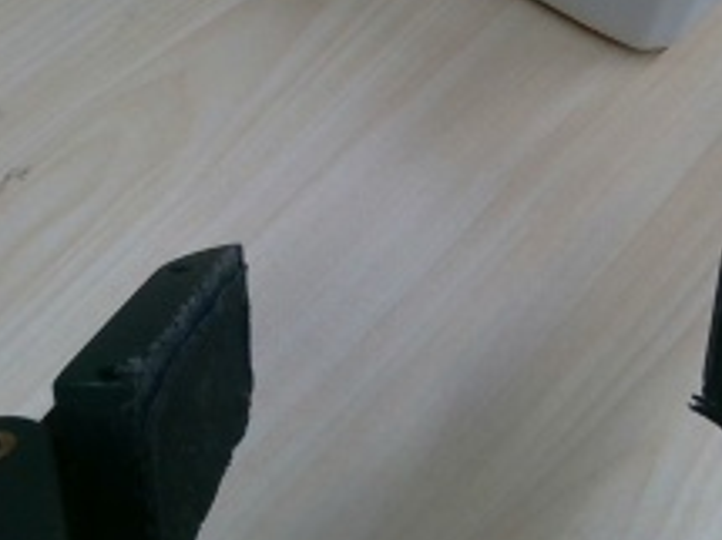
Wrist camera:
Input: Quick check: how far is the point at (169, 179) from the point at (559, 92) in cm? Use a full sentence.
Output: Measured point to point, the point at (169, 179) and the point at (559, 92) are 12.5 centimetres apart.
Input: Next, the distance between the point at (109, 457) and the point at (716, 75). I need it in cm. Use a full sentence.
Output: The distance separating the point at (109, 457) and the point at (716, 75) is roughly 21.8 centimetres.
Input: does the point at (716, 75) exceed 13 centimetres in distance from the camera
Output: Yes
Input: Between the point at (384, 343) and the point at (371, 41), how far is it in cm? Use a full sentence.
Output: The point at (371, 41) and the point at (384, 343) are 10.4 centimetres apart.
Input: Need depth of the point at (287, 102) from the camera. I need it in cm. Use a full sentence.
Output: In camera coordinates, the point at (287, 102) has a depth of 23.6 centimetres.
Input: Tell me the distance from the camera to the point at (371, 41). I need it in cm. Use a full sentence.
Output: From the viewpoint of this photo, the point at (371, 41) is 24.1 centimetres away.
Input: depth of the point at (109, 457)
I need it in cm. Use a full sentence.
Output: Seen from the camera, the point at (109, 457) lies at a depth of 7.1 centimetres.
